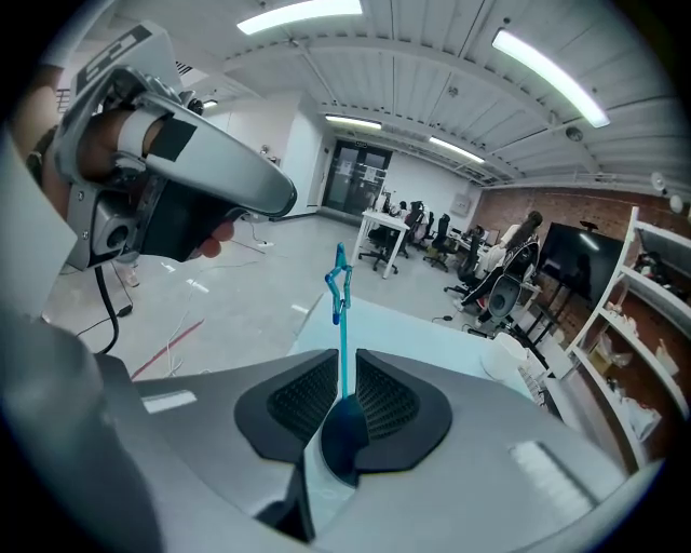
How far is the point at (387,333) from where the picture was taken, in meters? Format: JSON
=> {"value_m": 0.38}
How far is the point at (336,146) from where the picture was taken, in meters? Format: JSON
=> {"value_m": 4.12}
How far is the point at (411,253) from where the picture was taken, in meters? Format: JSON
=> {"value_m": 3.92}
How far is the point at (243,341) from where the picture was taken, in meters? Format: JSON
=> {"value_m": 0.88}
How far is the point at (417,137) from where the picture was taken, in meters? Format: JSON
=> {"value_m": 2.97}
How far is the point at (423,219) from where the picture was taken, in meters? Format: JSON
=> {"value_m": 3.06}
If I'm looking through this camera, how far away is the point at (302,229), in meters? Format: JSON
=> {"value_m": 3.28}
